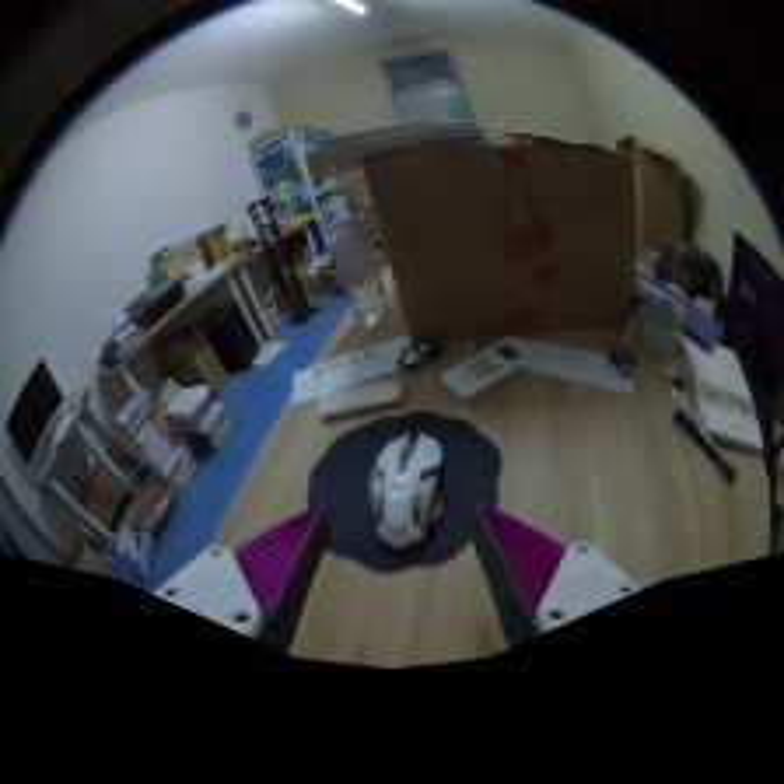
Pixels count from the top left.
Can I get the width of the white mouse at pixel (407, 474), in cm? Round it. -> Approximately 6 cm.
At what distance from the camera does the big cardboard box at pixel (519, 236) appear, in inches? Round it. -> The camera is 14 in from the big cardboard box at pixel (519, 236).
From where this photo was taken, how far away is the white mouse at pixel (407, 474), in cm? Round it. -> It's 28 cm away.
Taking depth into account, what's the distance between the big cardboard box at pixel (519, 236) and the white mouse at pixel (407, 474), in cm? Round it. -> It's about 34 cm.
